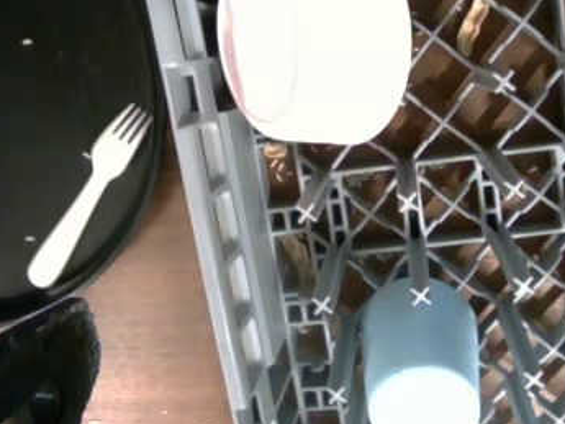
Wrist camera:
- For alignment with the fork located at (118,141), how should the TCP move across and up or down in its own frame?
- left: 16.0 cm, down: 8.7 cm
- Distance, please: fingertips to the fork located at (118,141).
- 31.9 cm
